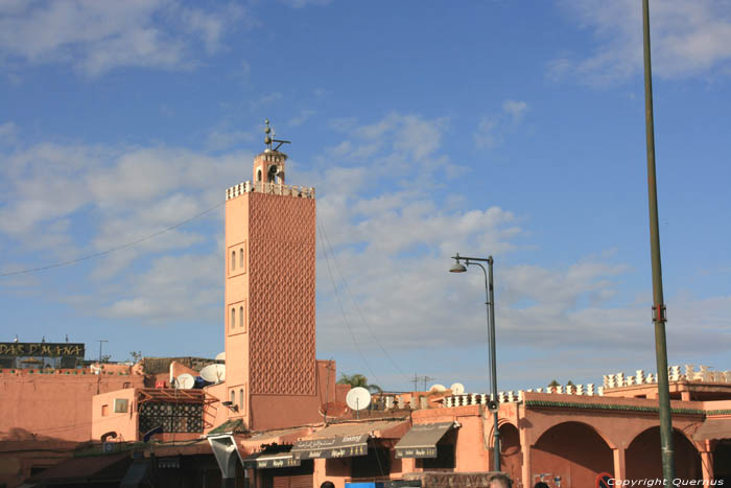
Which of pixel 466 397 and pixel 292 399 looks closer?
pixel 466 397

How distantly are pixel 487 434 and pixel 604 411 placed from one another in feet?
13.3

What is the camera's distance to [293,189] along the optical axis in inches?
1758

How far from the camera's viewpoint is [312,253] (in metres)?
44.4

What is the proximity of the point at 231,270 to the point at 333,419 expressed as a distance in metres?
11.5

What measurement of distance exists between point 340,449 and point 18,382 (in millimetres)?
26742

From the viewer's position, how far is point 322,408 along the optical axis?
43188 mm

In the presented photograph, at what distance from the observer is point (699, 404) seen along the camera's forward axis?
3194 centimetres

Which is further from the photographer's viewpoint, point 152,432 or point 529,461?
point 152,432

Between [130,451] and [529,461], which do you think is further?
[130,451]

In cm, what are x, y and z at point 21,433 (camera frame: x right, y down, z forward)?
(-1835, 1008, 5038)

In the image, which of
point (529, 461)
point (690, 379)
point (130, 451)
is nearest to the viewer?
point (529, 461)

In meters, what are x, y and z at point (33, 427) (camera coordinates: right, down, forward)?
(-17.89, 9.92, 50.97)

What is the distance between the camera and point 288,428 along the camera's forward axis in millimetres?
38406

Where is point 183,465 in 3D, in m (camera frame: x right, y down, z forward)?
(-8.17, 9.92, 42.34)

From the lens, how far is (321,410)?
42.2 meters

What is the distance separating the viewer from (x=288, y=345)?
42.9 m

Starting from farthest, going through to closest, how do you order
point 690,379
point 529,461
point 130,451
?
point 130,451
point 690,379
point 529,461

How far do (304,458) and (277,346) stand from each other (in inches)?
418

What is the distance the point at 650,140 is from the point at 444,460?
17874mm

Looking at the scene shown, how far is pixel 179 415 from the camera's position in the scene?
4409 cm

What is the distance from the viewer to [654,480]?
31.7 meters

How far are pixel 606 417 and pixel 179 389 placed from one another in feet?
71.4
